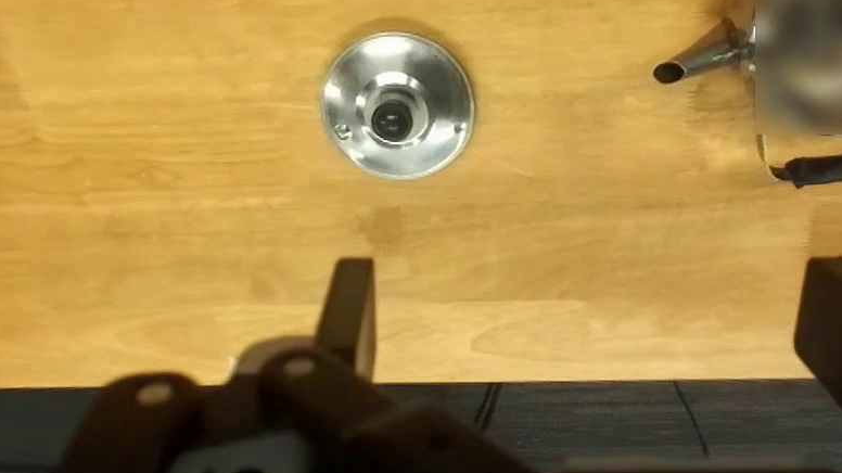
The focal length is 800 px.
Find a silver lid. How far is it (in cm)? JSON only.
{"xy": [426, 89], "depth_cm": 48.0}
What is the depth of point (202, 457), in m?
0.106
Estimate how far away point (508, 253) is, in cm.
54.7
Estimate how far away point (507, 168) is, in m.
0.518
